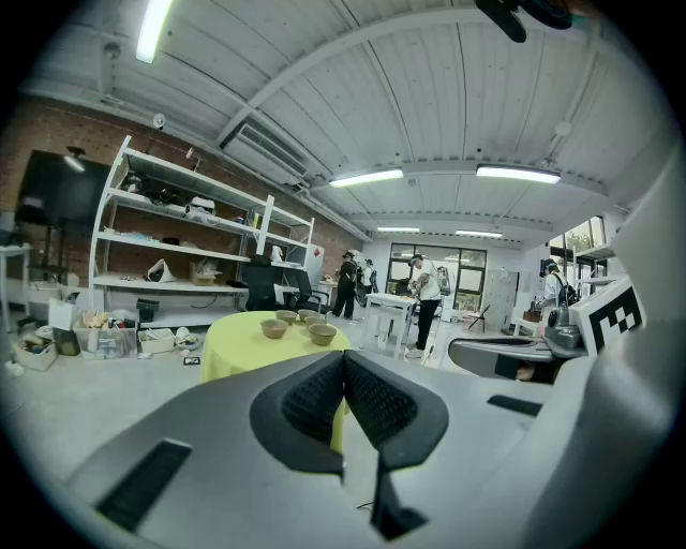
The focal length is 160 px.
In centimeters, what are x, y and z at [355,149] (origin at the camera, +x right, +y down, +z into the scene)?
(21.6, -192.3, 222.5)

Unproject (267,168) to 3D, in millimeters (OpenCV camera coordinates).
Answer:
(-1284, -1767, 2407)

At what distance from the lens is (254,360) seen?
1.452ft

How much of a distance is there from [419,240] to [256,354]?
6.281 metres

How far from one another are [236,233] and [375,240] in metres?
5.125

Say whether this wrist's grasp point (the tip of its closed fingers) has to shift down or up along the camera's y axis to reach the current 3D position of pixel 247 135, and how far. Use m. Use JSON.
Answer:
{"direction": "up", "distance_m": 1.888}

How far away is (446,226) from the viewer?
14.902ft

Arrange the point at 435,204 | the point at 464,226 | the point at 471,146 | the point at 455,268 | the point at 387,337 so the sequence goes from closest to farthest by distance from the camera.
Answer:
the point at 471,146
the point at 387,337
the point at 435,204
the point at 464,226
the point at 455,268

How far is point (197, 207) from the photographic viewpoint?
1.437 meters

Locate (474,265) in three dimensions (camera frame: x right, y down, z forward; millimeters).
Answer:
(4703, -190, 4840)

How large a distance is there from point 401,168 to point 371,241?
4483 mm

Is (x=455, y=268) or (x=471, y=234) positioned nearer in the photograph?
(x=471, y=234)

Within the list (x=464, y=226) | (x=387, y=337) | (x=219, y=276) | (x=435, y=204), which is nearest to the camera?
(x=219, y=276)

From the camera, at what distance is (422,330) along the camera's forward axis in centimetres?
220.2

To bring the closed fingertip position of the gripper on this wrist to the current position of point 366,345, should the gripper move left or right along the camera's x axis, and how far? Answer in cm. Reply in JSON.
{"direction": "right", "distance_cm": 37.5}

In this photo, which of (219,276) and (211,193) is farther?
(219,276)

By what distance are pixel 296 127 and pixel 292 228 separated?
81.26 inches

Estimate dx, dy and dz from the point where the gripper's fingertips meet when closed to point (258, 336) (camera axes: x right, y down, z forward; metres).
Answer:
(-0.349, 0.217, 0.492)

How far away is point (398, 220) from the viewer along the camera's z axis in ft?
14.221

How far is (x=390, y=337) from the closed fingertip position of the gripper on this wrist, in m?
3.219

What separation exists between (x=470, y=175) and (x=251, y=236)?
3.970m

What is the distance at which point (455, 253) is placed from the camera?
5.143 m

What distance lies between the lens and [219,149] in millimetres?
1805

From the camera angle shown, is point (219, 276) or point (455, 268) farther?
point (455, 268)

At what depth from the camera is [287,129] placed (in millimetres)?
1873

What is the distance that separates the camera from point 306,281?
2797mm

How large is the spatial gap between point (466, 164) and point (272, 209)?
9.965 ft
